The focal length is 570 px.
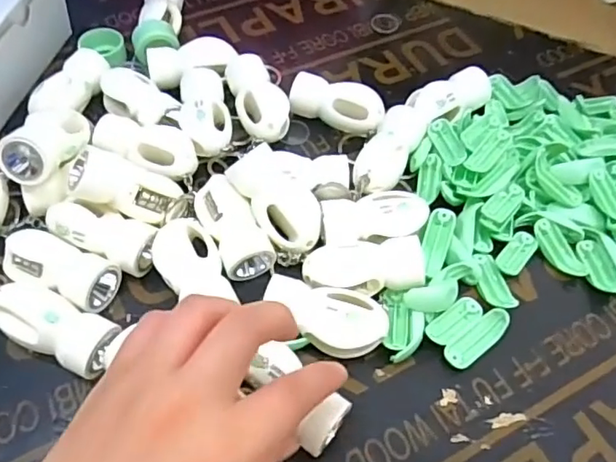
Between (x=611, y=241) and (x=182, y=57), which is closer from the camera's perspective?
(x=611, y=241)

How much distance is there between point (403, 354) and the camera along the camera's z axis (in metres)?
0.30

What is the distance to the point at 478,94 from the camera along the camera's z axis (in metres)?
0.41

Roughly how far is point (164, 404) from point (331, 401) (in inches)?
3.63

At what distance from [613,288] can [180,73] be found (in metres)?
0.32

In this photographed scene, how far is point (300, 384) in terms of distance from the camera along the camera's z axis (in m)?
0.23

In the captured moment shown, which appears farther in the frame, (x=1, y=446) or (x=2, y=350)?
(x=2, y=350)

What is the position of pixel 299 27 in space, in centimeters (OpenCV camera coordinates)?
(-0.7, -17.1, 47.7)

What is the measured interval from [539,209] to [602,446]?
0.480ft

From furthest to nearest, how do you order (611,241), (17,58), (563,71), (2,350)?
(563,71), (17,58), (611,241), (2,350)

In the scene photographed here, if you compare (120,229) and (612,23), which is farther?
(612,23)

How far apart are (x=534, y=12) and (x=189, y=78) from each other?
0.994 feet

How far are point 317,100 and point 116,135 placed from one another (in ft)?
0.45

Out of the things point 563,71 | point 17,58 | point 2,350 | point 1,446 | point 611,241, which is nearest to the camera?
point 1,446

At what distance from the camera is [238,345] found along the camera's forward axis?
0.712ft

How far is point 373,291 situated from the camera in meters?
0.32

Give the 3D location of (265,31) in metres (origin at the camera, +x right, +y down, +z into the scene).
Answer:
(-0.035, -0.165, 0.471)

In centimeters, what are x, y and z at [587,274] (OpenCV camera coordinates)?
(16.6, 2.6, 33.8)

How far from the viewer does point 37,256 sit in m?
0.31

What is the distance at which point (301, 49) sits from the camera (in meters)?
0.46

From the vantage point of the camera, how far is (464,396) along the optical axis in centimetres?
30.2

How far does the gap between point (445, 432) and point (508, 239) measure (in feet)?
0.42

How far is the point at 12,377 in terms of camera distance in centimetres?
29.8
